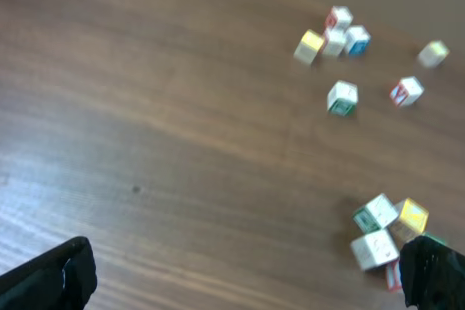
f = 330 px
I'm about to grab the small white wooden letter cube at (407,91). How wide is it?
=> 4.7 centimeters
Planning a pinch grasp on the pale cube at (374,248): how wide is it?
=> 4.0 centimeters
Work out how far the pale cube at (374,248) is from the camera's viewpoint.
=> 32.7 centimeters
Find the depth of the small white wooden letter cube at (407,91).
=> 48.1 centimeters
